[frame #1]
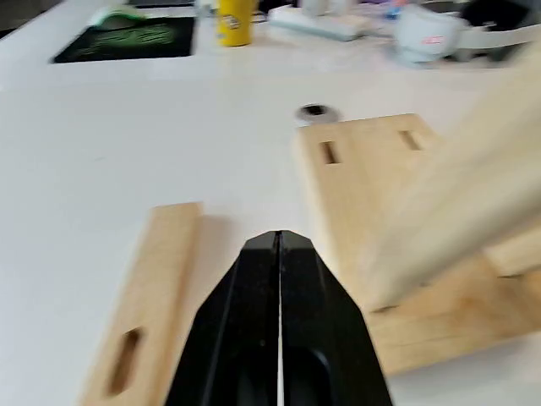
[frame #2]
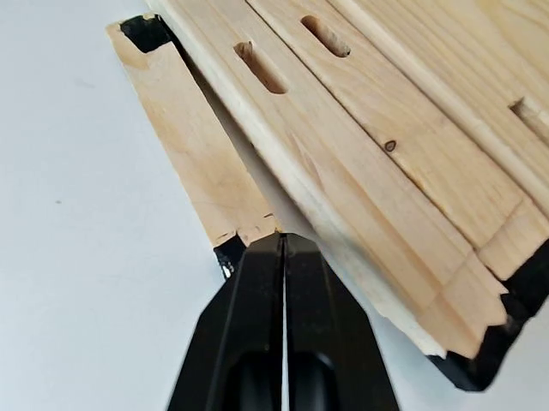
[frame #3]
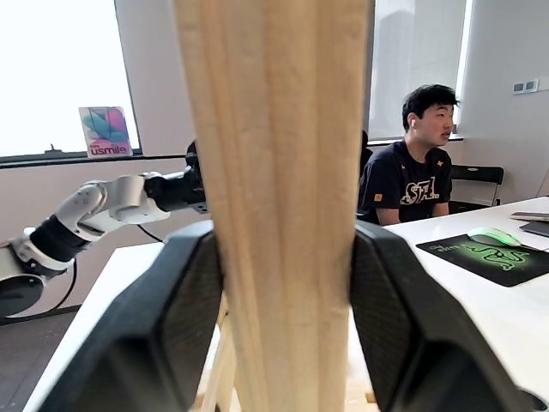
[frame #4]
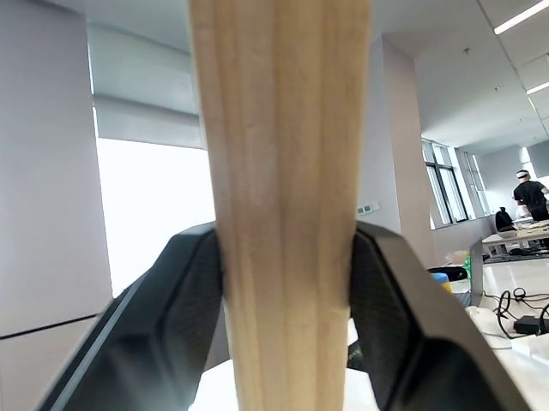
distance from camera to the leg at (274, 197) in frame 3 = 7.3 centimeters
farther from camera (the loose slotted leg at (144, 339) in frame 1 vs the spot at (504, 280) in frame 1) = The spot at (504, 280) in frame 1
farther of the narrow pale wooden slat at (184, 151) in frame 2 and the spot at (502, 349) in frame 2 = The narrow pale wooden slat at (184, 151) in frame 2
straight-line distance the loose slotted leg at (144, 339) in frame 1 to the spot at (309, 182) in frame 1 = 16.9 centimeters
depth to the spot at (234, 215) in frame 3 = 7.6 centimeters
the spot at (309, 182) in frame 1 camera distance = 23.0 centimeters
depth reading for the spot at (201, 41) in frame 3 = 6.2 centimeters
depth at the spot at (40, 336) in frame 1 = 15.8 centimeters
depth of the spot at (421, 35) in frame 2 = 13.5 centimeters
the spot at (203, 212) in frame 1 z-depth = 22.8 centimeters
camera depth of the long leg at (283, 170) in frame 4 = 7.0 centimeters
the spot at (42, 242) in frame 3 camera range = 32.8 centimeters
